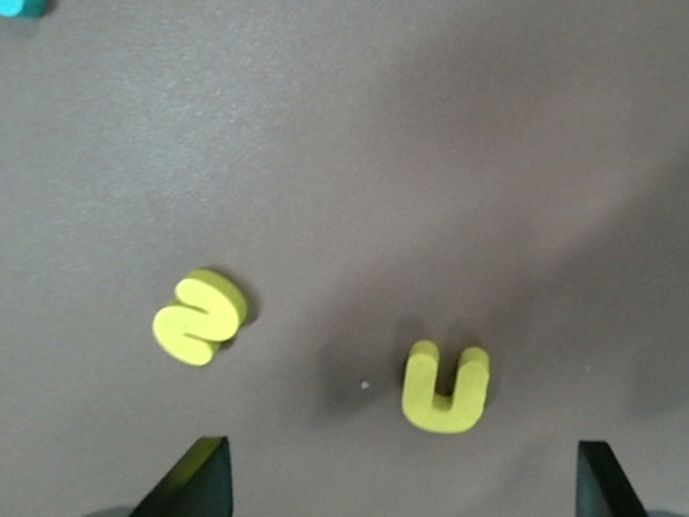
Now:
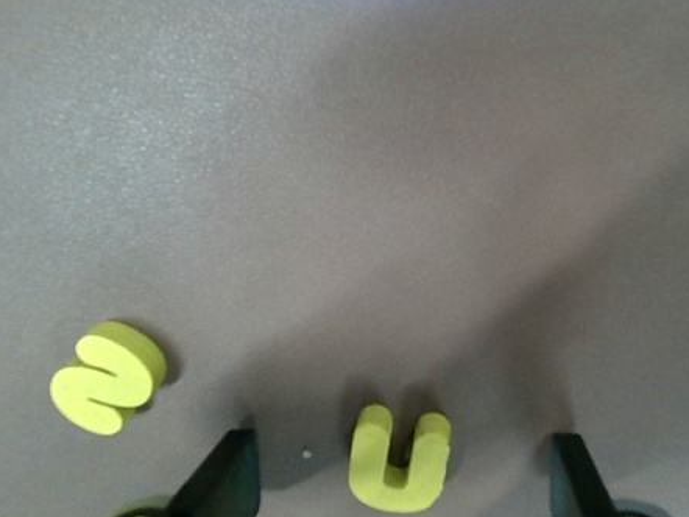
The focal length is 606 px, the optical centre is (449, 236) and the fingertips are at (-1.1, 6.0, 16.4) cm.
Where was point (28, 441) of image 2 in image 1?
[130, 374]
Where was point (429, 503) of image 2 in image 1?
[471, 424]
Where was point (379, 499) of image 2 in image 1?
[428, 421]
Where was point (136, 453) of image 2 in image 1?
[219, 384]
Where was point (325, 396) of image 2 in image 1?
[381, 333]
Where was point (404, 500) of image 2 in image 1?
[449, 422]
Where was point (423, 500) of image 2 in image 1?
[466, 421]
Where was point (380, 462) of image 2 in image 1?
[429, 390]
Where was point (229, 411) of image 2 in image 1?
[299, 348]
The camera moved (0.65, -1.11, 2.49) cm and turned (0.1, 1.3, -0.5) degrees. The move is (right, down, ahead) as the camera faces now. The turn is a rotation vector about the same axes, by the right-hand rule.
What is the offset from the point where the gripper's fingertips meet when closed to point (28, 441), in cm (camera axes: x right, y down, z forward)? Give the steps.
Same point in image 1: (130, 374)
Lens distortion: small
With the camera's turn undone = (130, 374) rotated by (-0.1, -1.3, 0.5) degrees = (111, 374)
Shift in x = 111 - 28 = 83 px
Pixels from centre = 111 - 449 = -338 px
Depth = (focal length * move right - pixels from centre * move ahead) / shift = (606 * 0.65 - (-338) * 2.49) / 83 = (393.9 - (-841.62)) / 83 = 1235.52 / 83 = 14.9 cm
Right of the camera ~ -10.5 cm
Down from the camera ~ 5.1 cm
From the fingertips = (right, down, depth) - fingertips = (-10.5, 5.1, 14.9) - (-1.1, 6.0, 16.4) = (-9.4, -0.9, -1.5) cm
Between the fingers? no
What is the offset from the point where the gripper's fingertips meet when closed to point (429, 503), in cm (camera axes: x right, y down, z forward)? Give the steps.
Same point in image 1: (471, 424)
Lens distortion: small
With the camera's turn undone = (471, 424) rotated by (-0.1, -1.3, 0.5) degrees = (456, 425)
Shift in y = 425 - 503 = -78 px
Pixels from centre = 425 - 236 = 189 px
Depth = (focal length * move down - pixels from centre * move ahead) / shift = (606 * (-1.11) - 189 * 2.49) / (-78) = (-672.66 - 470.61) / (-78) = -1143.27 / (-78) = 14.7 cm
Right of the camera = (x - centre x) * depth / focal length = (429 - 449) * 14.7 / 606 = -0.5 cm
Down from the camera = (y - centre y) * depth / focal length = (503 - 236) * 14.7 / 606 = 6.5 cm
From the fingertips = (right, down, depth) - fingertips = (-0.5, 6.5, 14.7) - (-1.1, 6.0, 16.4) = (0.6, 0.5, -1.7) cm
Between the fingers? yes
